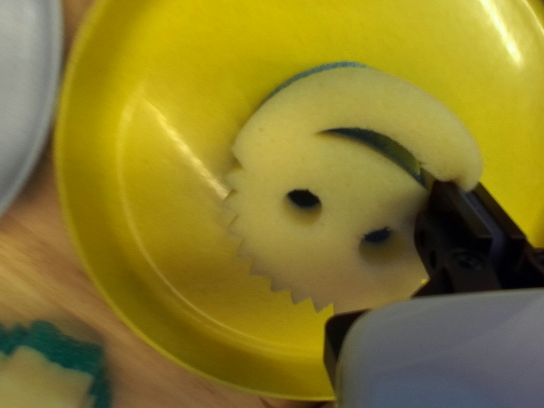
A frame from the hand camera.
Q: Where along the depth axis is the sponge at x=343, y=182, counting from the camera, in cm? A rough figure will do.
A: 15
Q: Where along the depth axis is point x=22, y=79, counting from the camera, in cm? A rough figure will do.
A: 17
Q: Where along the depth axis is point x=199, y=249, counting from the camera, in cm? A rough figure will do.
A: 20
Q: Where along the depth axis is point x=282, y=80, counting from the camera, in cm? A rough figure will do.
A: 18
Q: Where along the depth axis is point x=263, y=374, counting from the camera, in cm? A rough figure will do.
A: 21
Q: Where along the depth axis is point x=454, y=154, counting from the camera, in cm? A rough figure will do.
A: 13
